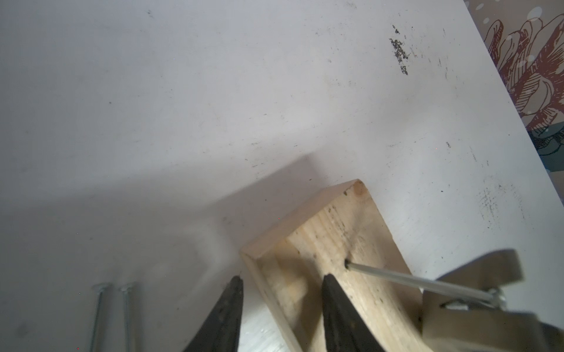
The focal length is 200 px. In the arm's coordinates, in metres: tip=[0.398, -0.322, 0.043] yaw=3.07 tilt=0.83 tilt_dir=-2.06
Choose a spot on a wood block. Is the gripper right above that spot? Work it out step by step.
Wood block: pixel (351, 231)
Spot straight below the gripper: (280, 283)
Gap right in the image ~ 0.041 m
Gap up in the image ~ 0.022 m
Image right, in the arm's axes = (cos(yaw), sin(yaw)) = (cos(3.07), sin(3.07)) = (-0.997, 0.072)
Image up, in the arm's axes = (-sin(yaw), cos(yaw)) = (-0.072, -0.997)
Move = gap right * image right + gap up * image up = 0.041 * (-0.997, 0.072) + 0.022 * (-0.072, -0.997) = (-0.042, -0.019) m
Target = tip + move = (0.398, -0.322) + (-0.042, -0.019) = (0.356, -0.341) m
Length of the move = sqrt((-0.042)**2 + (-0.019)**2) = 0.046 m
Lined up (within 0.02 m)? 0.046 >= 0.02, so no
